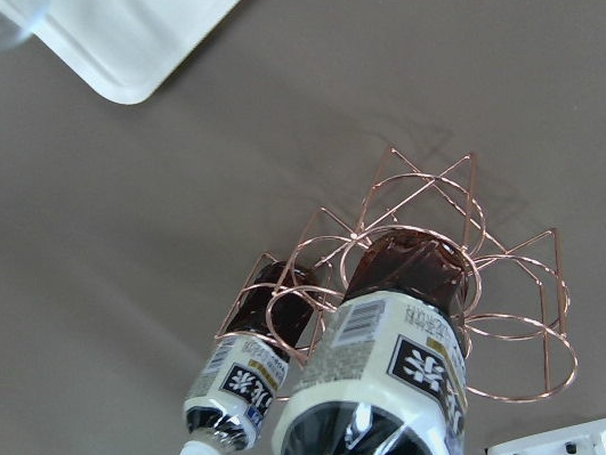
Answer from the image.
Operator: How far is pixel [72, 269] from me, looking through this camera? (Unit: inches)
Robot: About 22.3 inches
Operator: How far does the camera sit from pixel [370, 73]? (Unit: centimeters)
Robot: About 37.7 centimeters
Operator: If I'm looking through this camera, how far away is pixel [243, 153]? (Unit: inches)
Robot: About 17.2 inches
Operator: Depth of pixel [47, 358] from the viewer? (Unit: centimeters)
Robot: About 68.0 centimeters
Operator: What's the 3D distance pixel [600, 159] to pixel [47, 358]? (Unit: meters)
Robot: About 0.660 meters
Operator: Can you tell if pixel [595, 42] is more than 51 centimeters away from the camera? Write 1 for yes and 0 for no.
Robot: 0
